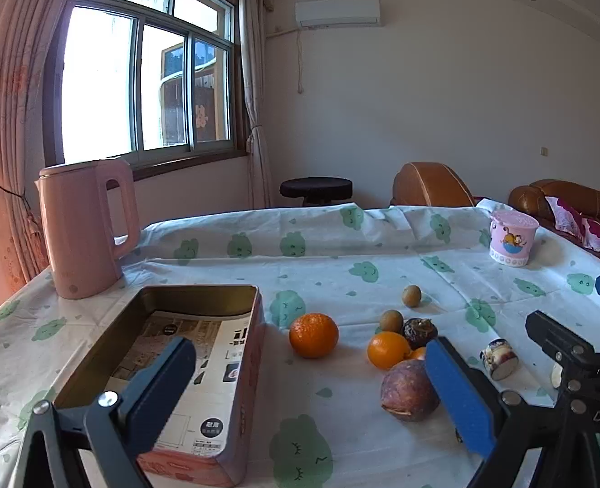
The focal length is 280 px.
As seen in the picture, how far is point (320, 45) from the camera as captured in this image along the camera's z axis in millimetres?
2141

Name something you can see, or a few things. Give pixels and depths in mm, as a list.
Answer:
- pink kettle (86,231): 343 mm
- open pink tin box (208,386): 212 mm
- purple passion fruit (408,390): 159 mm

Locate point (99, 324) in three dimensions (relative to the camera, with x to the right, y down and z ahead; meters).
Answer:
(-0.267, 0.101, 0.285)

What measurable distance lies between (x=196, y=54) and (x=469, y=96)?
2.37 m

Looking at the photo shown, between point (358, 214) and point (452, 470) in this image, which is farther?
point (358, 214)

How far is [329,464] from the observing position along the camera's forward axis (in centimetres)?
14.2

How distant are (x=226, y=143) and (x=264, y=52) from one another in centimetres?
98.8

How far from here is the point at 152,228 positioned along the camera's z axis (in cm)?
49.0

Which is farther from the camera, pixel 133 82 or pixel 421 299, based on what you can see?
pixel 133 82

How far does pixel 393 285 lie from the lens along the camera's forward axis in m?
0.37

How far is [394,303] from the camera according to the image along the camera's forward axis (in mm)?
325

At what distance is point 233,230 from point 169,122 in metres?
1.53

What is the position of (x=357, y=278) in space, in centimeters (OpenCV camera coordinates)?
(8.3, 4.9, 39.2)

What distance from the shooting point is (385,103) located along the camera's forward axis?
87.25 inches

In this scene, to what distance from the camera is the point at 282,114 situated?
96.65 inches

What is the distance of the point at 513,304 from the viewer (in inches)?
11.46

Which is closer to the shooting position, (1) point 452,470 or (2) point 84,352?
(1) point 452,470

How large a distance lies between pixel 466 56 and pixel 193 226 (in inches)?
110.70
